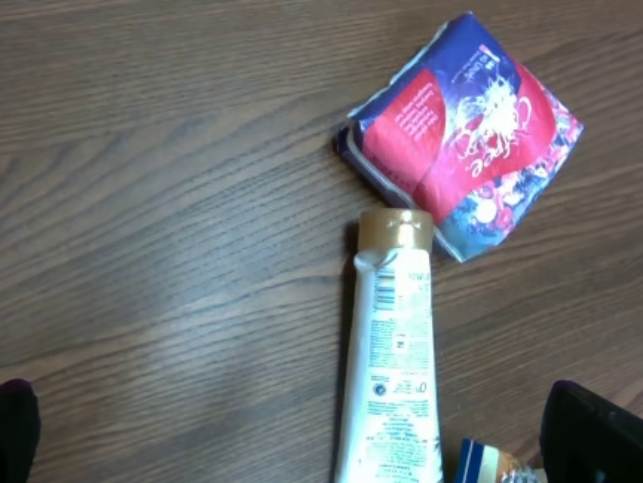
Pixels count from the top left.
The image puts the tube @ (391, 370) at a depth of 30.3 cm.
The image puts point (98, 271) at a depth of 28.6 cm.
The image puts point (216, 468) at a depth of 28.8 cm.
